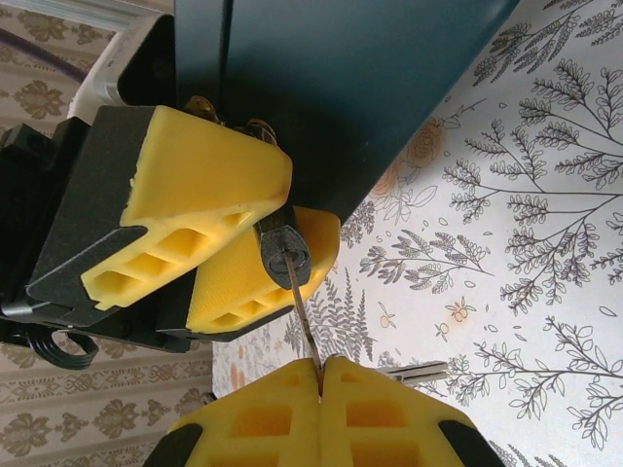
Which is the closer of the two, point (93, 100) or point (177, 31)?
point (177, 31)

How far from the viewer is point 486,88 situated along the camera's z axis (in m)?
0.185

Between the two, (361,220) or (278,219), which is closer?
(278,219)

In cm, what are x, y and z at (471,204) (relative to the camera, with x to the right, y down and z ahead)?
(7.9, -1.4, 19.1)

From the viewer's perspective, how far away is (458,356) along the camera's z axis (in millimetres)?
196

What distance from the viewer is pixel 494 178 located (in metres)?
0.180

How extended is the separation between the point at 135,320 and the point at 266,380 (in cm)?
7.8

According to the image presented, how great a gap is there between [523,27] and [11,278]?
21.8 cm

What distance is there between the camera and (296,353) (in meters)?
0.371

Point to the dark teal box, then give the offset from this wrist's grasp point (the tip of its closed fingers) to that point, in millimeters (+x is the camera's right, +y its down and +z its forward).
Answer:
(370, 78), offset (12, -71, -6)

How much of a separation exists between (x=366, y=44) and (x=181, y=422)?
83 millimetres

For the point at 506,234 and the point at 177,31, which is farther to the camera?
the point at 506,234

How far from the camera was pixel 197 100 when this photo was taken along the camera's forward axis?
0.124 metres

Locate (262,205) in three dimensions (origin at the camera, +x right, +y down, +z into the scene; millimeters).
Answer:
(-12, -7, 91)

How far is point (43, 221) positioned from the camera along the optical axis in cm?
11.7

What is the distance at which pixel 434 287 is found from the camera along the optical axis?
0.212 m

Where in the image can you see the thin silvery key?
(299,309)

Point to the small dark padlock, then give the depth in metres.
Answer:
[283, 250], 0.102 metres

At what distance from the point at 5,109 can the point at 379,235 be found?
0.711 meters

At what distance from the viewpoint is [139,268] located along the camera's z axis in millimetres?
99
